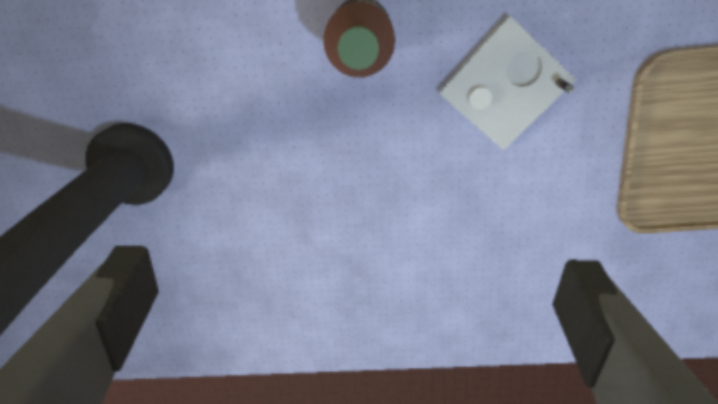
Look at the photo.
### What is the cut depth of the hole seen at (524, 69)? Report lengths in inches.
0.3

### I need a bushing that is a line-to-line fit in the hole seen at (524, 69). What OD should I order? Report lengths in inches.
1.4

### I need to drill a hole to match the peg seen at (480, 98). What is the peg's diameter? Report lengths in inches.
0.9

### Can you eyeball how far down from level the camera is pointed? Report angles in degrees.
65

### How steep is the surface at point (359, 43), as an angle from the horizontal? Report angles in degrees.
0

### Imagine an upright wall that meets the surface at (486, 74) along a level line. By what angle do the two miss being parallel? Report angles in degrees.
90

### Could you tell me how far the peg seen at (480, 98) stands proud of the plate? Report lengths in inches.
0.3

